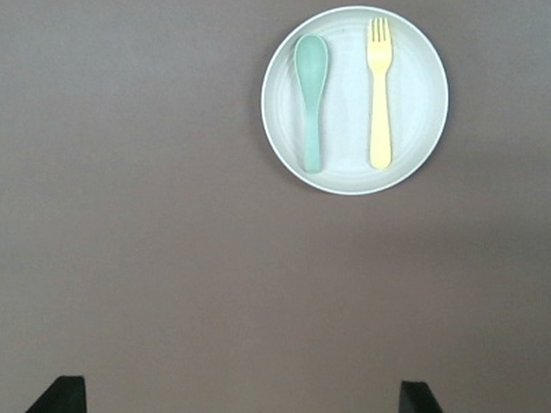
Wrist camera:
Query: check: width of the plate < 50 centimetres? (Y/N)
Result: Y
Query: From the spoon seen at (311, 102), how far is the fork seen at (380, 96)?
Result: A string stretched from the spoon to the fork would measure 7.6 centimetres.
